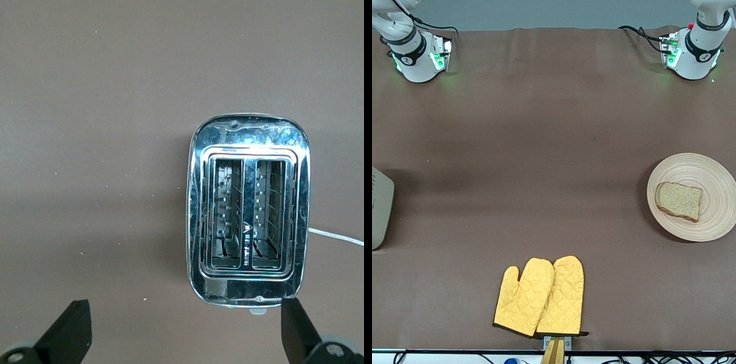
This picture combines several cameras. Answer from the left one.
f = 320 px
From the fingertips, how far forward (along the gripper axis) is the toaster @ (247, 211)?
24.3 cm.
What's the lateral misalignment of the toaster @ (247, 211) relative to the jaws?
6.3 cm right.
